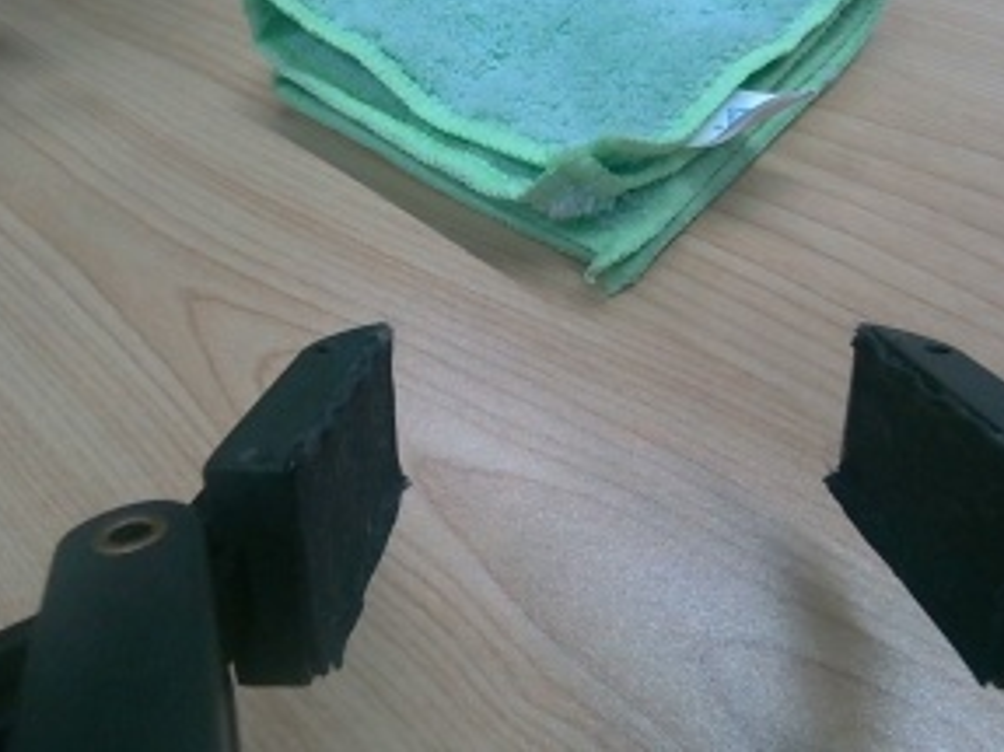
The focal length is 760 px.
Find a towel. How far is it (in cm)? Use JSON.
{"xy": [568, 61], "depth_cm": 17.8}
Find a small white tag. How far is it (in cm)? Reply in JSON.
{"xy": [753, 106], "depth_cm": 15.8}
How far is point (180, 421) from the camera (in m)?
0.146
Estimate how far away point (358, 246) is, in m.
0.172
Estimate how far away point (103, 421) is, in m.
0.147
